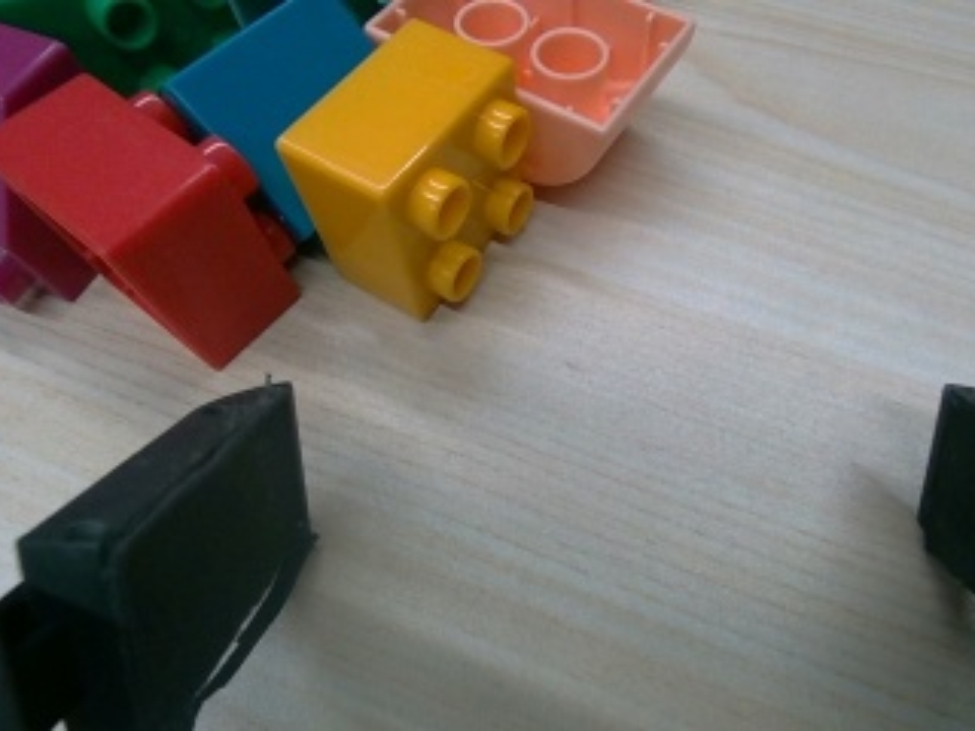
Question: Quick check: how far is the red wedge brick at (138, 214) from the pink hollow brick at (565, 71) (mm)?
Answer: Somewhere around 71 millimeters.

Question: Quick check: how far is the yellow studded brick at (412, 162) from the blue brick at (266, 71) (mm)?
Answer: Somewhere around 35 millimeters.

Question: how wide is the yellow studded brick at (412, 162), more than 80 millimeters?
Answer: No.

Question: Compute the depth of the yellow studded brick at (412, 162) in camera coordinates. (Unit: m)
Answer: It's roughly 0.09 meters from the lens.

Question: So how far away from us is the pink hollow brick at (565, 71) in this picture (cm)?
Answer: Somewhere near 12 centimeters.

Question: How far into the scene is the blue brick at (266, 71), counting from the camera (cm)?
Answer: I'd say 10 centimeters.

